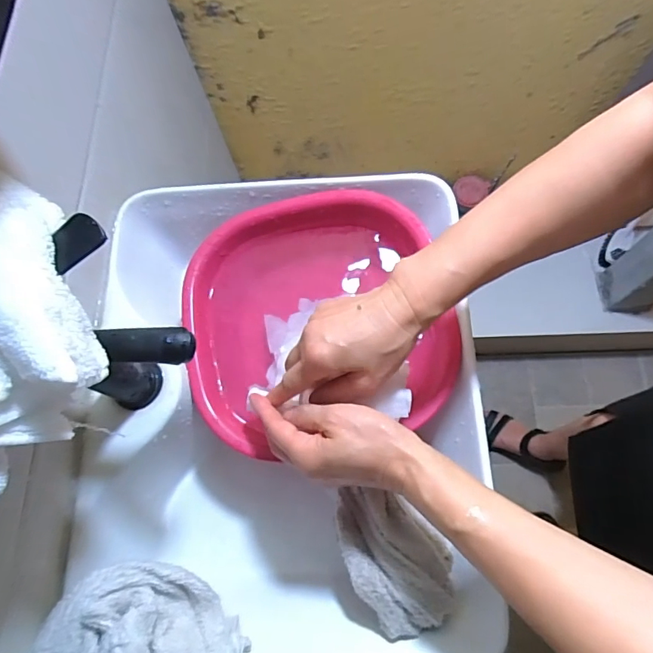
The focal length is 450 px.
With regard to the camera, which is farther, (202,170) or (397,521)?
(202,170)

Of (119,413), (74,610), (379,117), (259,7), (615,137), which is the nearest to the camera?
(615,137)

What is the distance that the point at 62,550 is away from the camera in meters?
0.382

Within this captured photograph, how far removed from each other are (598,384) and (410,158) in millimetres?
785

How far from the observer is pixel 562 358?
1.240m

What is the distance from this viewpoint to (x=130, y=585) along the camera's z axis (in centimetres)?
36.0

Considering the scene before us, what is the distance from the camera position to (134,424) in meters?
0.418

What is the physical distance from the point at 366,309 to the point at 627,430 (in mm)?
515

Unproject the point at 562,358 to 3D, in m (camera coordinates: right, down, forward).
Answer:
(0.654, 0.089, 1.240)

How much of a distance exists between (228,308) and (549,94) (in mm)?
776

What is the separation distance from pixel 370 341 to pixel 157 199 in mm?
321

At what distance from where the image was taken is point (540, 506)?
43.53 inches

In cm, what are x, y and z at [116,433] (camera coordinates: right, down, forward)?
(-19.3, 9.9, 41.2)

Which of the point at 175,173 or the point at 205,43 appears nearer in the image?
the point at 205,43

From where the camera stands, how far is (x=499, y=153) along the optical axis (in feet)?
3.322

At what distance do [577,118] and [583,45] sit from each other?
174 mm

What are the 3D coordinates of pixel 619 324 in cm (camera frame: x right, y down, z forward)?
(71.9, -0.5, 109.9)

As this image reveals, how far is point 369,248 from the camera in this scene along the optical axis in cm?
54.1

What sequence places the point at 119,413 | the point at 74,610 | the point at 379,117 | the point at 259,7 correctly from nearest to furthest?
the point at 74,610
the point at 119,413
the point at 259,7
the point at 379,117

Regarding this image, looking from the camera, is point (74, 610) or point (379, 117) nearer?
point (74, 610)

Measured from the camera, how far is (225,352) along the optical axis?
19.51 inches

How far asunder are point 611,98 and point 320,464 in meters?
0.952

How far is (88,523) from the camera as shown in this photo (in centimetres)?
39.9
